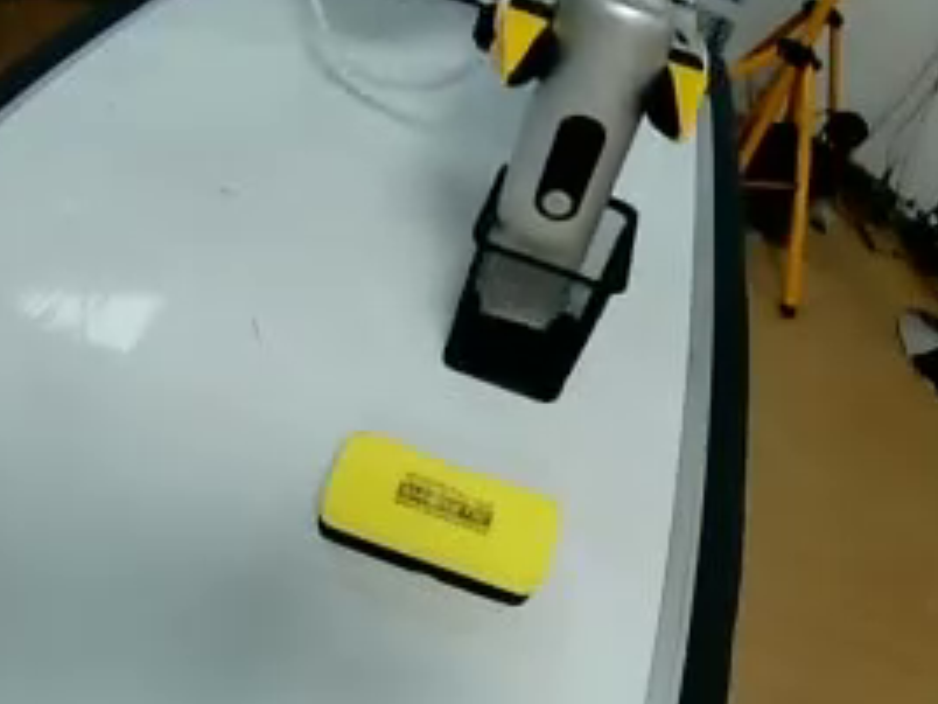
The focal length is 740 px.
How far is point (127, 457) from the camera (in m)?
0.353
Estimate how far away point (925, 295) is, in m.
2.022
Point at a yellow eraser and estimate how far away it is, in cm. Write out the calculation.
Location: (411, 509)
Edges: (331, 479), (552, 558)
Size in pixels = √((552 - 331)² + (558 - 479)²) = 235 px
Actual size ≈ 10.9 cm
Distance = focal length × actual size / size in pixels = 740 × 10.9 / 235 = 34.3 cm
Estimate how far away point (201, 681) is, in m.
0.302
